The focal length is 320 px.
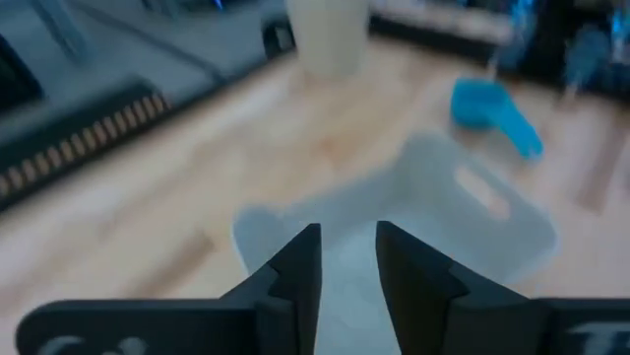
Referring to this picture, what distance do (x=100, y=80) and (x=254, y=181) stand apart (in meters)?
2.80

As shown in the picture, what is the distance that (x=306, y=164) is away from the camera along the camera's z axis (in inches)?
15.04

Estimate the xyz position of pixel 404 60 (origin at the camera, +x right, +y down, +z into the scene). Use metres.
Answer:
(0.145, -0.202, 0.535)

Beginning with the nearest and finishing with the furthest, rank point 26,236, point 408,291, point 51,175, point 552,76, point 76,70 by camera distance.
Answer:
point 408,291 < point 26,236 < point 51,175 < point 552,76 < point 76,70

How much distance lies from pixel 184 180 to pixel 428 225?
0.908 feet

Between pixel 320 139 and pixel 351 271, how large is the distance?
18.7 centimetres

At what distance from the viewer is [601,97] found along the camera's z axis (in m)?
0.43

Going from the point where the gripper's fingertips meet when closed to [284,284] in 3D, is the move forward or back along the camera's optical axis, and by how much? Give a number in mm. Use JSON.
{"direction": "back", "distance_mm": 46}

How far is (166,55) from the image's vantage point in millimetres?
2715

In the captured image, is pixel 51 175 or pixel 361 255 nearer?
pixel 361 255

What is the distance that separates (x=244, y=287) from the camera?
6.3 centimetres

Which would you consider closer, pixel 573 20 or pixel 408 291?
pixel 408 291

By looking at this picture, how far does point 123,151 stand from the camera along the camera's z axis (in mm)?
421

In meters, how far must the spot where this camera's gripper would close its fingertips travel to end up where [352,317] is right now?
0.17

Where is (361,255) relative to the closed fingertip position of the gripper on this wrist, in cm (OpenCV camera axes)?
(3.0, 4.9, 18.2)

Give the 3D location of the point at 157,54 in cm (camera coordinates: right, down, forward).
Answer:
(-138.7, -108.5, 272.6)

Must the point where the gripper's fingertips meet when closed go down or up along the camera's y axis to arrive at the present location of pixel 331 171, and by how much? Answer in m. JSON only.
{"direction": "up", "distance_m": 0.030}

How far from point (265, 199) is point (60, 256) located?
210 millimetres

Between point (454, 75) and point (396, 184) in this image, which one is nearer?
point (396, 184)

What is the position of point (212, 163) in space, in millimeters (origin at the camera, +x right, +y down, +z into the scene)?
(-131, -22, 394)

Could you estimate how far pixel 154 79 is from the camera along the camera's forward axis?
2.45 m

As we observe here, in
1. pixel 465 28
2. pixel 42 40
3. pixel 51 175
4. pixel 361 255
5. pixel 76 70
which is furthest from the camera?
pixel 42 40

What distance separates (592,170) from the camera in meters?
0.35

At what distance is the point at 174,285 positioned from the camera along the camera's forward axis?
0.941ft

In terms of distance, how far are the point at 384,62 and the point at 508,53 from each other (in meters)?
0.18

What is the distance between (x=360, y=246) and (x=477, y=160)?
0.18 m

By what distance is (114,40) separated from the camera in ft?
9.78
